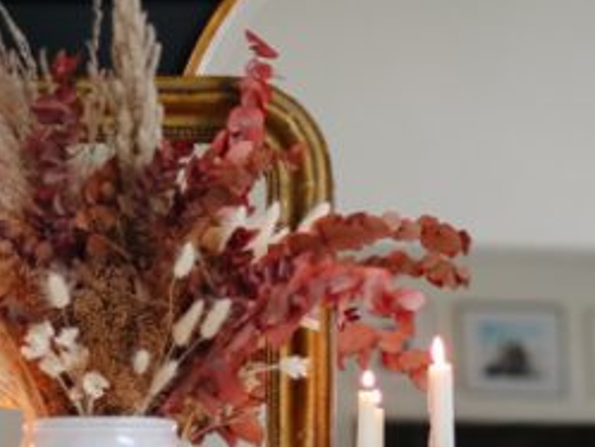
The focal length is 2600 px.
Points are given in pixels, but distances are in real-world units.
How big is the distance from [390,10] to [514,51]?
133 millimetres

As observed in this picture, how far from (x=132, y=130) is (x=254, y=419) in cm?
32

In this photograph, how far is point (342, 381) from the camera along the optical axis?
2566 millimetres

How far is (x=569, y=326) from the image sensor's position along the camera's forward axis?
2.59 meters

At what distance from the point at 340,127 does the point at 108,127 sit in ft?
1.06

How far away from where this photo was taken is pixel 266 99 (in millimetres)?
2482

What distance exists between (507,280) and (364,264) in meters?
0.16

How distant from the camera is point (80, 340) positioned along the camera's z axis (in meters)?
2.35

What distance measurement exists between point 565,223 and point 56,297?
0.57 metres

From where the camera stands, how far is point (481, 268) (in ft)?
8.51

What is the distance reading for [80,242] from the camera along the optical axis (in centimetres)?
236

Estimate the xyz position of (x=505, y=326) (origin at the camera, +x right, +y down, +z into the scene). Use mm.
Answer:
(208, 103, 2588)

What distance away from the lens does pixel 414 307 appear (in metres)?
2.42

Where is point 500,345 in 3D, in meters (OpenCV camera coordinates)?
(0.20, 0.12, 2.59)

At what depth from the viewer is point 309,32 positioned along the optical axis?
2.64m

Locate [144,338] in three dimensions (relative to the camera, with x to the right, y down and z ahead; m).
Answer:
(-0.14, 0.10, 2.36)

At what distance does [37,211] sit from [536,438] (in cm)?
57

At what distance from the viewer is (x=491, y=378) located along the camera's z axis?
8.47ft
